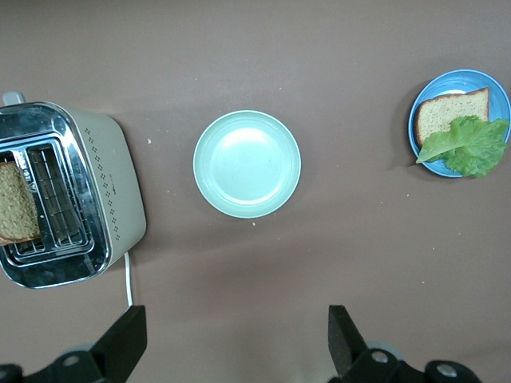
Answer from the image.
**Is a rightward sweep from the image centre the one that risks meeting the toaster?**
No

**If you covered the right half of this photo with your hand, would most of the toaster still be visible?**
Yes

